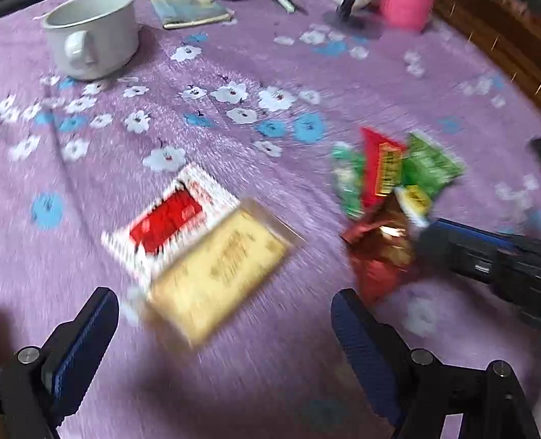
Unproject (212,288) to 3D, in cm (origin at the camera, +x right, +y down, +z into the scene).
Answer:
(-2.7, 3.3, 14.6)

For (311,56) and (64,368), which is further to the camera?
(311,56)

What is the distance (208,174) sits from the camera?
188mm

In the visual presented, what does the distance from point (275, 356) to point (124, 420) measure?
0.266 feet

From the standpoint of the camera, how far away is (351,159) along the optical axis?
0.214m

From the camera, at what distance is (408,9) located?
337mm

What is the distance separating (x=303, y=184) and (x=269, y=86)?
0.300 feet

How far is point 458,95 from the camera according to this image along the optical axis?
29.6 centimetres

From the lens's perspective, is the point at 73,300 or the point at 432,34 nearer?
the point at 73,300

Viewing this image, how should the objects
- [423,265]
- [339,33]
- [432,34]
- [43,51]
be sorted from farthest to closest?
[432,34], [339,33], [43,51], [423,265]

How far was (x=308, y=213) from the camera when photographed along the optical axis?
0.185 meters

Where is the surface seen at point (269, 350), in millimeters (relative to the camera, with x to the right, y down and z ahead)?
(1, 65, 145)

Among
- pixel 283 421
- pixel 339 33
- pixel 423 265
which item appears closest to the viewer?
pixel 283 421

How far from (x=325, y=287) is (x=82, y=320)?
0.400 ft

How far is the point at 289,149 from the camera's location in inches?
8.26

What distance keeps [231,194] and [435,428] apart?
0.156 metres

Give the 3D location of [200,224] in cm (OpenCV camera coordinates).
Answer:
(-3.7, 0.3, 16.4)

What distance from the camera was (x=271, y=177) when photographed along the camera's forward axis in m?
0.192

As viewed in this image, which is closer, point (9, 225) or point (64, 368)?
point (64, 368)

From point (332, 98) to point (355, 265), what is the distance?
146 millimetres

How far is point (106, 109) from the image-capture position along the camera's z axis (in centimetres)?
20.5

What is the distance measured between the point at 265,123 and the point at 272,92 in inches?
1.09

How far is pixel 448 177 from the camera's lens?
18.9cm
